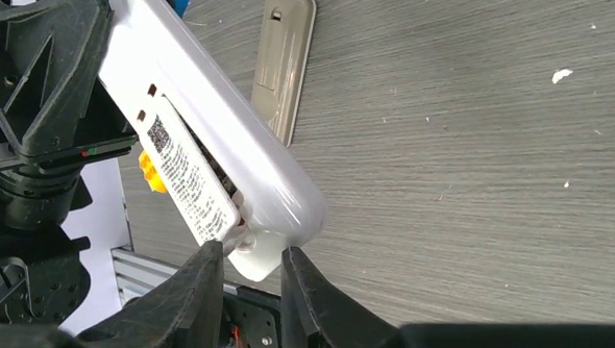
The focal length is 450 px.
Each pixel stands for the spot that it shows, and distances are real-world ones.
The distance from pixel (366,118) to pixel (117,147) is 0.20 metres.
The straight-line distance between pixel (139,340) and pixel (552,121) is 0.28 metres.
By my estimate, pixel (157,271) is 0.64 metres from the camera.
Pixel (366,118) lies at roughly 0.36 metres from the camera.
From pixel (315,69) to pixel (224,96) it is 0.25 metres.
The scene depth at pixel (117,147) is 0.23 metres.
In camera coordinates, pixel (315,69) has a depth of 0.39 metres.
